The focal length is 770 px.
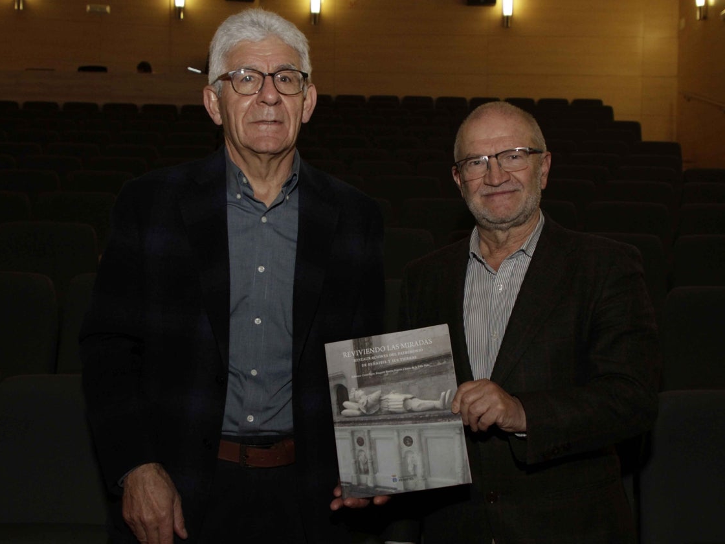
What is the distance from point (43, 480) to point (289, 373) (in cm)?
96

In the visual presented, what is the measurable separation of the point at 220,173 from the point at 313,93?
0.28 metres

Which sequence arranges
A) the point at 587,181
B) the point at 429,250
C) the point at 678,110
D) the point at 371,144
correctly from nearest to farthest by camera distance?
the point at 429,250 < the point at 587,181 < the point at 371,144 < the point at 678,110

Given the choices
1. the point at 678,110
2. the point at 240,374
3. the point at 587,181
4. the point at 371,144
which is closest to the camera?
the point at 240,374

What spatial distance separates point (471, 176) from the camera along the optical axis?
1.91 metres

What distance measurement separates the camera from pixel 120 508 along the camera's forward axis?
1.59m

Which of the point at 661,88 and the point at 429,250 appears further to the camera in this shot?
the point at 661,88

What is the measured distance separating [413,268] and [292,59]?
2.07ft

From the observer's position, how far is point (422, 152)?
7.21 m

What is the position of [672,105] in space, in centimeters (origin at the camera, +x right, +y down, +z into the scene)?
(525, -281, 1312)

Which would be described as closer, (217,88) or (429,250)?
(217,88)

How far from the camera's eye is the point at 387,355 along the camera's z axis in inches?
59.0

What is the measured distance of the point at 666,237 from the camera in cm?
450

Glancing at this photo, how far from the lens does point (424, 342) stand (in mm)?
1507

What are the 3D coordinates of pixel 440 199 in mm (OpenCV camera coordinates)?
(480, -448, 4759)

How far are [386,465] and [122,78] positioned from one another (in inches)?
438

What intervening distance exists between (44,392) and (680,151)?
23.9ft

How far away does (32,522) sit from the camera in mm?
2096

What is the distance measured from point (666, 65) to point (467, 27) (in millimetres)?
3406

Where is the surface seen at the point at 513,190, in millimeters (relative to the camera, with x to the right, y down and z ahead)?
(366, -197, 1873)

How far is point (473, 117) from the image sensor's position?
1938 mm

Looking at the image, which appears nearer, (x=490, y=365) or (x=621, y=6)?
(x=490, y=365)

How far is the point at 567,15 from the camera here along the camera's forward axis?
13184 millimetres
